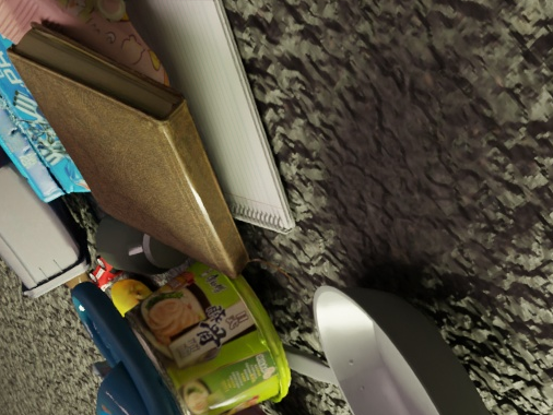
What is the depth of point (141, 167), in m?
0.724
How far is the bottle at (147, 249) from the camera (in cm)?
91.9
